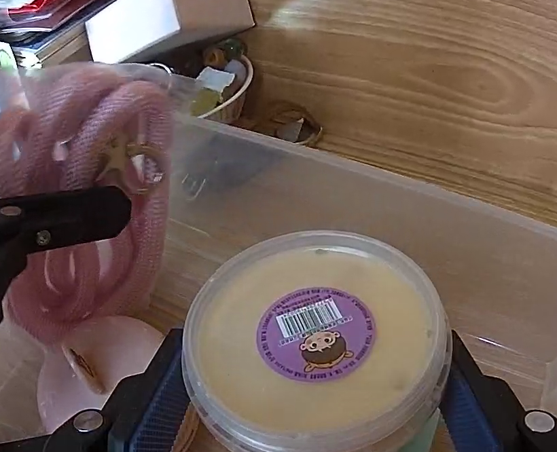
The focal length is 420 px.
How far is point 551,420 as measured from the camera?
0.068m

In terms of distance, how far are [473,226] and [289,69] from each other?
0.570 feet

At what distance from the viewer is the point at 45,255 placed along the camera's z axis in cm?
13.0

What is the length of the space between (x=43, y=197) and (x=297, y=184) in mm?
92

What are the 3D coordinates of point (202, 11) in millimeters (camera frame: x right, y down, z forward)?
(-42, -112, 197)

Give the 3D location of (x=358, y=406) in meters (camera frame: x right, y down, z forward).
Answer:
(0.017, 0.039, 0.083)

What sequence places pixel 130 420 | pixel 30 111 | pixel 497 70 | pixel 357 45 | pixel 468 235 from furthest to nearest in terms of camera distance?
pixel 357 45 > pixel 497 70 > pixel 468 235 > pixel 30 111 > pixel 130 420

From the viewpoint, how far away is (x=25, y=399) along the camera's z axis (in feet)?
0.536

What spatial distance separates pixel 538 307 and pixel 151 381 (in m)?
0.141

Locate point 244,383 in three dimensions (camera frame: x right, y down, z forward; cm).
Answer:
(-0.8, 3.6, 9.2)

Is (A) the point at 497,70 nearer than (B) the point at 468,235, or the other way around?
(B) the point at 468,235

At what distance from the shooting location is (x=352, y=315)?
0.336 ft

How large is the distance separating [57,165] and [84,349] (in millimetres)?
63

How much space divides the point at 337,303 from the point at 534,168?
0.657ft

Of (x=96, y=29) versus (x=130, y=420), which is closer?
(x=130, y=420)

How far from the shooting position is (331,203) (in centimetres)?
15.8

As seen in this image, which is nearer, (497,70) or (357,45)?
(497,70)

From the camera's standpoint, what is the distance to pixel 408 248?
15.4 centimetres

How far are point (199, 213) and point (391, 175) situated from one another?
4.78 inches

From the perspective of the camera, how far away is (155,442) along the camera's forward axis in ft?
0.265

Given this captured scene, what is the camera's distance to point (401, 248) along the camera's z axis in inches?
6.14

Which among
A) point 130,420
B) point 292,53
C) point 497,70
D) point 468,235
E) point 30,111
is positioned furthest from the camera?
point 292,53

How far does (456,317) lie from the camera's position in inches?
6.65
